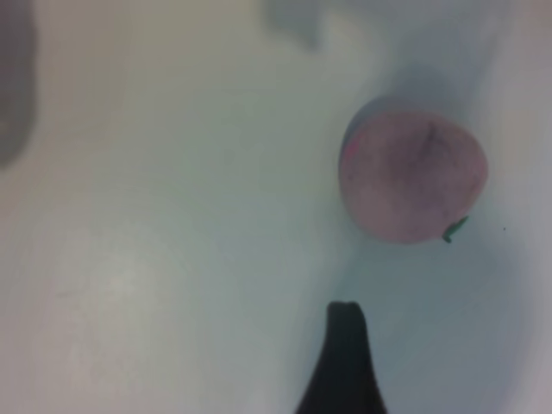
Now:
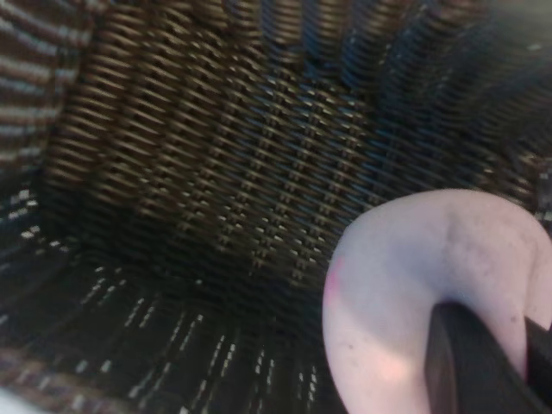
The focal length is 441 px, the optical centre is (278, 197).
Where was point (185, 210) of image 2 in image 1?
out of view
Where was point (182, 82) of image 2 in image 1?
out of view
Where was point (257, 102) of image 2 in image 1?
out of view
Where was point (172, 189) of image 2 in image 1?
out of view
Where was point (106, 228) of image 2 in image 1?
out of view
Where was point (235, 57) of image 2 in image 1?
out of view
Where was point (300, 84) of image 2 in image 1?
out of view
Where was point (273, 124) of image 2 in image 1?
out of view
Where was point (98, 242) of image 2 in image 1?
out of view
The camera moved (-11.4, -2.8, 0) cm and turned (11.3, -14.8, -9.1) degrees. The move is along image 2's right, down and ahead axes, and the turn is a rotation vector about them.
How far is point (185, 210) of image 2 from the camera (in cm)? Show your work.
Same point in image 1: out of view, so can't triangulate
Depth by eye ≈ 29.1 cm
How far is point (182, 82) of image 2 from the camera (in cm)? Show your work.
Same point in image 1: out of view, so can't triangulate
Depth by eye ≈ 29.1 cm
